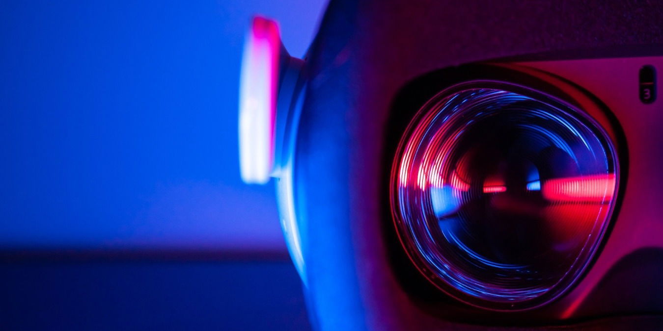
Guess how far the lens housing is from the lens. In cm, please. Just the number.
13.2
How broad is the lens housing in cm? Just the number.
5.0
